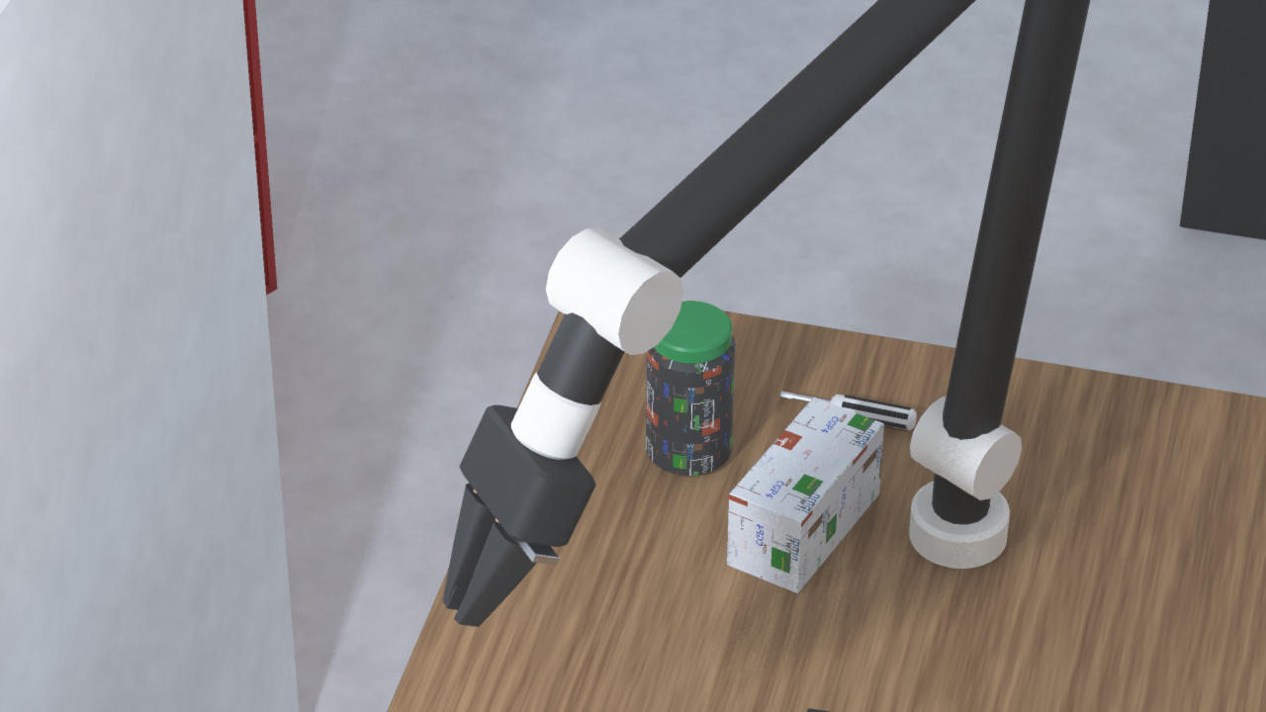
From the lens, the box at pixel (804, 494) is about 2.62 metres away.
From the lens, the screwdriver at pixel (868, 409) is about 2.79 metres away.
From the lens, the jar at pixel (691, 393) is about 2.69 metres away.
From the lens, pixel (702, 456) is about 2.73 metres away.
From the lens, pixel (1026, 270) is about 2.53 metres away.
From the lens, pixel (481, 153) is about 4.17 metres away.
